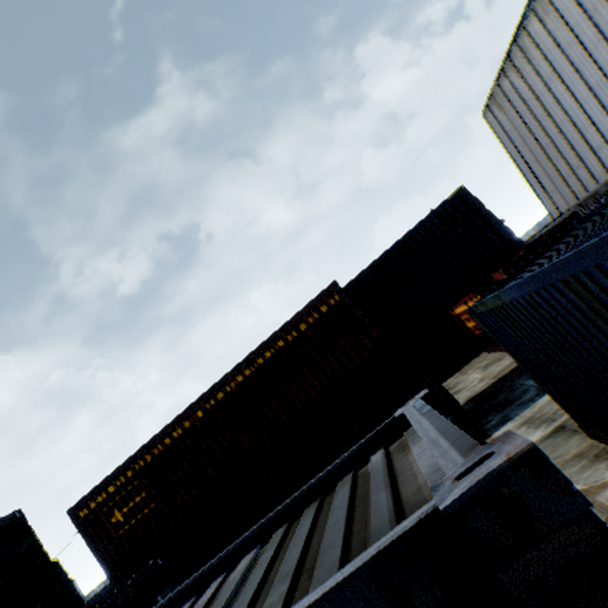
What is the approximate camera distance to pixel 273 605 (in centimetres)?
219

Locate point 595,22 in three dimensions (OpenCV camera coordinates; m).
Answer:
(11.92, -11.86, 24.67)

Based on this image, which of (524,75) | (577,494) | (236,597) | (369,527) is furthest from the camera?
(524,75)

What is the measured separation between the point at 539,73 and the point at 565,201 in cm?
845

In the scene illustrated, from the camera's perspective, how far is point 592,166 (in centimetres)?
3079

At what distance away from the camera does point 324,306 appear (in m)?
17.3

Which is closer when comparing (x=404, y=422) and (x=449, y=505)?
(x=449, y=505)

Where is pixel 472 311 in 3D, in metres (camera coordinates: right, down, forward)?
(2.96, 0.13, 10.34)

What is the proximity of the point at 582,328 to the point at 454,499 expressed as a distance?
5.77 meters

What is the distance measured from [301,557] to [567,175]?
35382mm

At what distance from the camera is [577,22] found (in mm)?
25697

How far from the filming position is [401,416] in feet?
12.3

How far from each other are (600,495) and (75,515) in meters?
15.9

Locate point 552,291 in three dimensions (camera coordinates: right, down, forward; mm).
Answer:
(2668, -139, 6414)

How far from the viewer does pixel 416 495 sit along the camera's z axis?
227 cm

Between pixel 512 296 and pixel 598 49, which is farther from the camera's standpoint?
pixel 598 49

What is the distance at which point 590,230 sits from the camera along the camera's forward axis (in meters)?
7.80

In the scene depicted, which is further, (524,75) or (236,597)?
(524,75)

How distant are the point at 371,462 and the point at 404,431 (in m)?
0.33

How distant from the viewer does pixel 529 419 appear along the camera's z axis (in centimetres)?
1377

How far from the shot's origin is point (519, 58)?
103 feet

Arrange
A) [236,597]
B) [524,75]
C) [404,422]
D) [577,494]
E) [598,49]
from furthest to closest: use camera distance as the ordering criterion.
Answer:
[524,75] > [598,49] > [404,422] > [236,597] > [577,494]

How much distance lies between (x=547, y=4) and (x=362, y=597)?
31.3 metres
